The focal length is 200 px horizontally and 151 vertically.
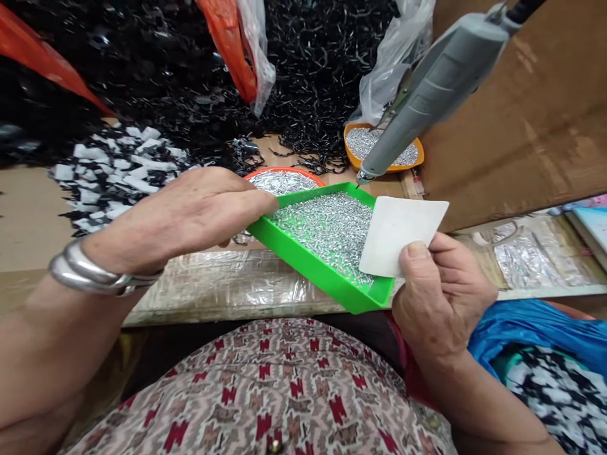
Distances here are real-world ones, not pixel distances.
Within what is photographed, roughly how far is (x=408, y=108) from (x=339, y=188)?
18.8 centimetres

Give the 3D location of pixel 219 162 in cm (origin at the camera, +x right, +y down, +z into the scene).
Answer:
(-14.5, -15.1, 35.1)

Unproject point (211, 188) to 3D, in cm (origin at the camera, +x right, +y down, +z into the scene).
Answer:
(-5.6, -3.2, 12.4)

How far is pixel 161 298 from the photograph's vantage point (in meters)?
0.282

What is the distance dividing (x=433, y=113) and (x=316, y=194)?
16.9cm

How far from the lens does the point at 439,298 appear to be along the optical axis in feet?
0.436

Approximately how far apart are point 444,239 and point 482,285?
47 mm

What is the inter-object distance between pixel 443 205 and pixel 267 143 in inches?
14.99

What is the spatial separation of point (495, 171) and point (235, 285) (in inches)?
15.93

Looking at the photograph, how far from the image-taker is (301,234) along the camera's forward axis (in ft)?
0.660

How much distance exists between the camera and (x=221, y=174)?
136 millimetres

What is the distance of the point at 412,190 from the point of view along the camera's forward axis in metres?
0.371

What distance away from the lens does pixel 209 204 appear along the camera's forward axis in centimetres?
11.8

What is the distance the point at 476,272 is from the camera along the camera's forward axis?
5.33 inches

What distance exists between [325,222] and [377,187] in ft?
0.712

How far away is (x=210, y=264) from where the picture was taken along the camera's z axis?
0.997 feet

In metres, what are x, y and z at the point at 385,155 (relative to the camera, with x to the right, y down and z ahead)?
(0.089, -0.103, 0.206)

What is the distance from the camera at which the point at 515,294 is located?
322 mm
